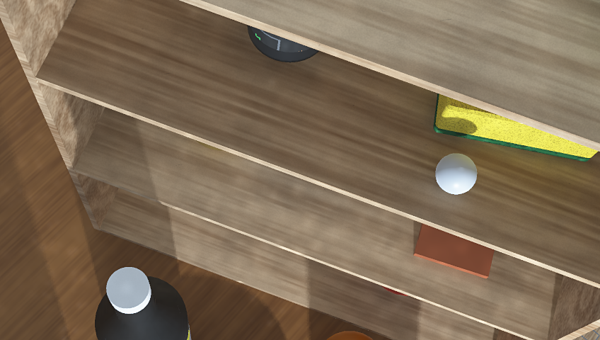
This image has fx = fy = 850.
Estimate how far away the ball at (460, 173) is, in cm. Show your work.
Physical size ≈ 2.7 cm
Opposite edges: (435, 173), (476, 173)
Size in pixels = 476 - 435 = 41 px
Depth = focal length · physical size / size in pixels = 850 · 2.7 / 41 = 56.0 cm
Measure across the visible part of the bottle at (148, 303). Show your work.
Physical size ≈ 6.8 cm
Opposite edges: (100, 303), (184, 303)
Size in pixels = 184 - 100 = 84 px
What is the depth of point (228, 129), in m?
0.592
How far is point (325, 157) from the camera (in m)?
0.591
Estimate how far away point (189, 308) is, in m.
0.902
